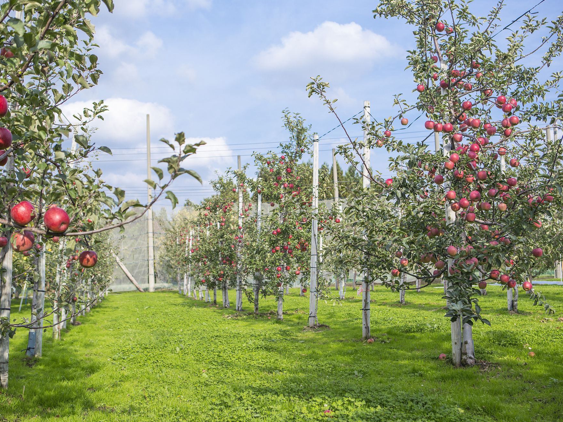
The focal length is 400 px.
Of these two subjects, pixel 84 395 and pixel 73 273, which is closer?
pixel 84 395

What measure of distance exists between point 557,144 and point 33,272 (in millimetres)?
9726

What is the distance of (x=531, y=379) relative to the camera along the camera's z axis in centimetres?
635

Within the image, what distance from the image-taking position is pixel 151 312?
1914 centimetres

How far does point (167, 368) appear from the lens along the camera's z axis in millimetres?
8379

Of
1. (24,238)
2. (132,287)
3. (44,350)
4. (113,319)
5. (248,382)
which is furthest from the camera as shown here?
(132,287)

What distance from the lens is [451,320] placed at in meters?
5.16

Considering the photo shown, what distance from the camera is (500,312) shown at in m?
13.8

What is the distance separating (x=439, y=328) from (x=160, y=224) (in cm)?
3800

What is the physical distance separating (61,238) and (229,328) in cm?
594

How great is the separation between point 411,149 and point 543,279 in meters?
30.6

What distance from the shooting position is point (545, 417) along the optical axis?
490 centimetres

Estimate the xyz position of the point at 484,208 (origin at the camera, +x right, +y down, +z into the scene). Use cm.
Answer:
(304, -4, 591)

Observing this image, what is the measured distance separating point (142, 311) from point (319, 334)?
1092 centimetres

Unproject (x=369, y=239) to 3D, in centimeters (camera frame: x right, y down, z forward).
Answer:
(168, 55, 755)

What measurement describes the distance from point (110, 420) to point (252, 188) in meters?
12.5

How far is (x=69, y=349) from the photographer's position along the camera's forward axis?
32.7 feet

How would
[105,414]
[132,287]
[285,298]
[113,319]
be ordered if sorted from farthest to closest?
[132,287]
[285,298]
[113,319]
[105,414]

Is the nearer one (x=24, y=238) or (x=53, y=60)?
(x=24, y=238)

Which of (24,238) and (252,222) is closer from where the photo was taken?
(24,238)

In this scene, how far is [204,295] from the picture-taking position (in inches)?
1088

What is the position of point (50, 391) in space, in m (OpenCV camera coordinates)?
(-3.87, 3.02, 6.69)

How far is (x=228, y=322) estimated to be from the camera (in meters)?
15.2
